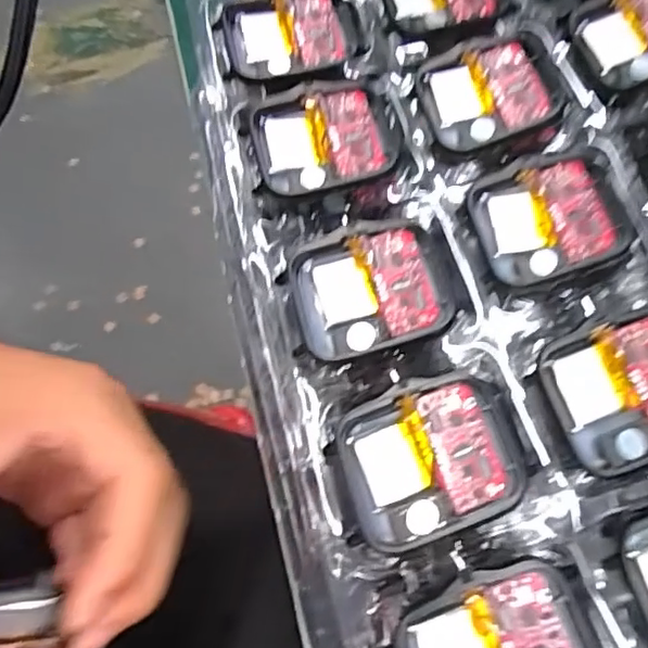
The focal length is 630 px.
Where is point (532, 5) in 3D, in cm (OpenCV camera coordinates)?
(7.2, -11.0, 19.8)

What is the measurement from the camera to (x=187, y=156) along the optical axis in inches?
44.24

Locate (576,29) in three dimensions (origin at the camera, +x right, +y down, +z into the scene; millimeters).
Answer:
(86, -100, 192)

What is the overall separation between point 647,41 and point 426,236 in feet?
0.332

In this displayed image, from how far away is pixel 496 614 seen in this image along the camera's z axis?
0.490 feet

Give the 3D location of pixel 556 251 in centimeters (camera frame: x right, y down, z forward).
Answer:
(6.8, -2.1, 17.4)

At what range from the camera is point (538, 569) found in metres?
0.149

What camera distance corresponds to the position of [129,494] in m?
0.211

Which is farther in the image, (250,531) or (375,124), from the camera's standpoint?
(250,531)

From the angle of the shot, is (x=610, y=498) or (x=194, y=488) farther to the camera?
(x=194, y=488)

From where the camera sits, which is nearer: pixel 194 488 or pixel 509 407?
pixel 509 407

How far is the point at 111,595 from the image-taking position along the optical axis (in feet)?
0.673

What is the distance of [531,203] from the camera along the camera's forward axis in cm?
18.0

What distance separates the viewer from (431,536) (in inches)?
6.11

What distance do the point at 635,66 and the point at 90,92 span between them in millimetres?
1198

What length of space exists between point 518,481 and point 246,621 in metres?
0.203

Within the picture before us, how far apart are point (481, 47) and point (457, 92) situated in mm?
18

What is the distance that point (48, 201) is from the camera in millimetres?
1141

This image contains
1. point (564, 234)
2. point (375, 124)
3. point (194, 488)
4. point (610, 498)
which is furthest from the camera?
point (194, 488)

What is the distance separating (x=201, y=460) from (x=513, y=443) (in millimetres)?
321

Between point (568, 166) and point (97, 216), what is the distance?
1.058 metres

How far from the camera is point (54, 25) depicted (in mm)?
1253

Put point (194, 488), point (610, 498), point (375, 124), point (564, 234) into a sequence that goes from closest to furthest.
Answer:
point (610, 498) < point (564, 234) < point (375, 124) < point (194, 488)
